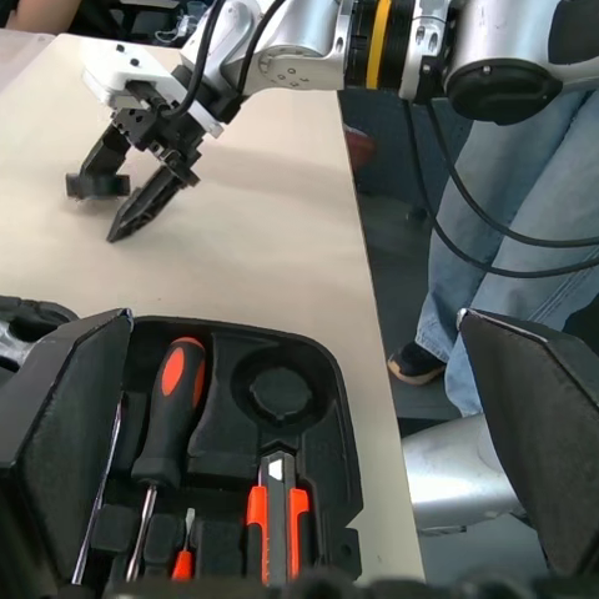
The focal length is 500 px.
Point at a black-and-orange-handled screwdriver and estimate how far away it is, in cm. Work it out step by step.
Location: (277, 512)
Edge pixels: (246, 518), (311, 518)
Size in pixels = 311 − 246 = 65 px
Actual size ≈ 3.0 cm
Depth = focal length × actual size / size in pixels = 500 × 3.0 / 65 = 23.1 cm
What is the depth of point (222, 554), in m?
0.210
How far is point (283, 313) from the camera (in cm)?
34.9
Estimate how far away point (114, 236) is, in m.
0.378
